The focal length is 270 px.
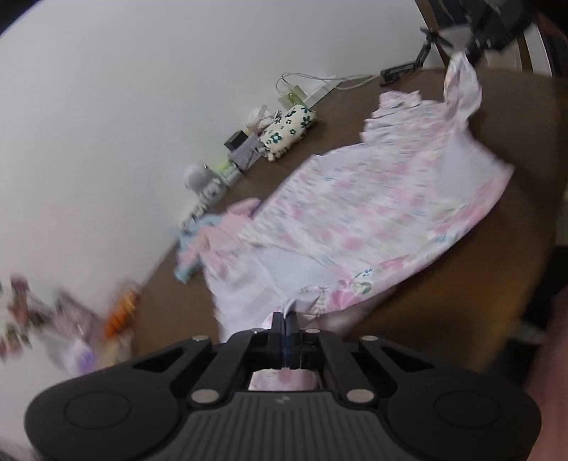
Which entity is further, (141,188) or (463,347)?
(141,188)

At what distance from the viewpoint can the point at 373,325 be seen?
0.227 metres

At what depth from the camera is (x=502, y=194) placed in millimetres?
195

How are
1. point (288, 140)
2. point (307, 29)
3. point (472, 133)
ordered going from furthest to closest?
1. point (307, 29)
2. point (288, 140)
3. point (472, 133)

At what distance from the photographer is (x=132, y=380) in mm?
60

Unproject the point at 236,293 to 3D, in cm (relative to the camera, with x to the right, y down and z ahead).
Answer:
(-6.7, 5.3, 36.3)

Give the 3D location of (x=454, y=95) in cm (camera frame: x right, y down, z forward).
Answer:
(22.5, -21.3, 24.6)

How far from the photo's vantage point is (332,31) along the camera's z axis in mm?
663

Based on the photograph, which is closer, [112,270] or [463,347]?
[463,347]

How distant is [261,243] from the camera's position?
0.399 m

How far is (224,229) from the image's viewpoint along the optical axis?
510mm

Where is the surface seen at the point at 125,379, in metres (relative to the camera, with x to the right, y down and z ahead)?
(-0.046, 0.036, 0.060)

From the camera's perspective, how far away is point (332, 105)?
2.031ft

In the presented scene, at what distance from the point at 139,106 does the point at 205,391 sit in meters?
0.810

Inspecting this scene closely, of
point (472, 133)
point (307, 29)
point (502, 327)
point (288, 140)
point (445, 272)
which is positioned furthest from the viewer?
point (307, 29)

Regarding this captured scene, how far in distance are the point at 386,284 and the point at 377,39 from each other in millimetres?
1056

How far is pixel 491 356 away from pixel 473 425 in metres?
0.153

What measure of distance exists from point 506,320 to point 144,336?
0.675m

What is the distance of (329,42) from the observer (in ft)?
2.235

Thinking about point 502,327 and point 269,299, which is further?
point 269,299

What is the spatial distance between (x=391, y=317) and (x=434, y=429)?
0.189 meters

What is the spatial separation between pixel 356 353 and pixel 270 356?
3.5cm

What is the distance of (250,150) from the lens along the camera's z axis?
2.322ft
